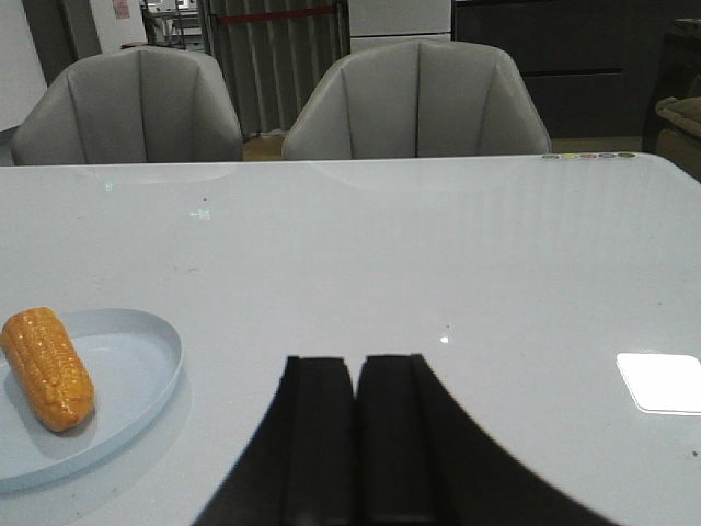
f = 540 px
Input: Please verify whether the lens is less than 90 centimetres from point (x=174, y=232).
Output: Yes.
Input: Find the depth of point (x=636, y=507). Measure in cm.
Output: Close to 29.3 centimetres.
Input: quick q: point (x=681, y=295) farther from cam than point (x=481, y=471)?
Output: Yes.
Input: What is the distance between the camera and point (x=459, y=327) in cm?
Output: About 45.1 centimetres.
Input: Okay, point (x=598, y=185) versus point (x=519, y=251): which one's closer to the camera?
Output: Point (x=519, y=251) is closer to the camera.
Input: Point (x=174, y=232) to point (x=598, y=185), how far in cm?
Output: About 56.3 centimetres apart.
